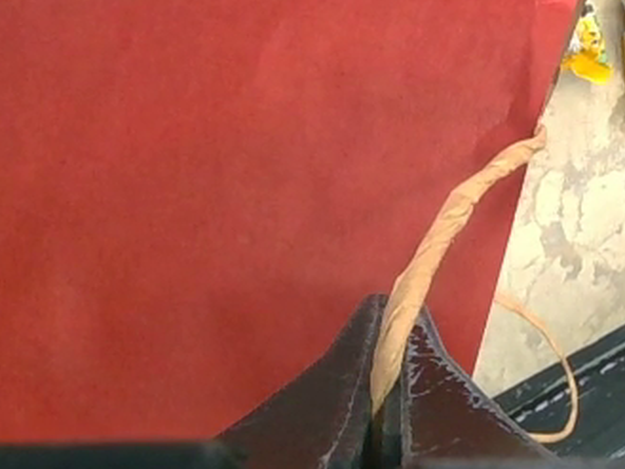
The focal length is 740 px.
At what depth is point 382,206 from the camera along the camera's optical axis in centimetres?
19.2

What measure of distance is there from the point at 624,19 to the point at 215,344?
1.668 feet

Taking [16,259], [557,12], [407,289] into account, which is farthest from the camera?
[16,259]

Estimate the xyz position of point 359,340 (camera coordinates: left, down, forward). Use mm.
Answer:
(-8, 16, 115)

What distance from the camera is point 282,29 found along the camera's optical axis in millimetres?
213

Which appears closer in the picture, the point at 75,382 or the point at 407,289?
the point at 407,289

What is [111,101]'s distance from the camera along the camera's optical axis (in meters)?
0.22

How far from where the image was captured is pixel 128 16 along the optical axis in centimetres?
22.5

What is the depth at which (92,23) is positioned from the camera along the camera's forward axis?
0.746ft

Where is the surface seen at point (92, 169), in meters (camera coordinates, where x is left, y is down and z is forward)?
(0.060, -0.018, 0.217)

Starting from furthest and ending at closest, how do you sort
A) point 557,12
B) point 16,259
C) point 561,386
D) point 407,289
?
point 561,386 → point 16,259 → point 557,12 → point 407,289

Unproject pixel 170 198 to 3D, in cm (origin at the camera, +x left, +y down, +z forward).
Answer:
(3.8, -1.0, 20.9)

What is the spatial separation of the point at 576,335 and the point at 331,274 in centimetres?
39.9

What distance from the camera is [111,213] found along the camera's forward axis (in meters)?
0.21

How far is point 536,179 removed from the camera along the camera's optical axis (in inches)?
20.64

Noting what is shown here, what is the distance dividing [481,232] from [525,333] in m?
0.36

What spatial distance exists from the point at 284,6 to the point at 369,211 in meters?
0.07

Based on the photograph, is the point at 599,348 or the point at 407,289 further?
the point at 599,348

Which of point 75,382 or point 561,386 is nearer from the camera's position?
point 75,382

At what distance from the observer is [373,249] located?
0.617 feet

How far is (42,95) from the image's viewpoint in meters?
0.23

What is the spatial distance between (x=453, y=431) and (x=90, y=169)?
0.16 meters
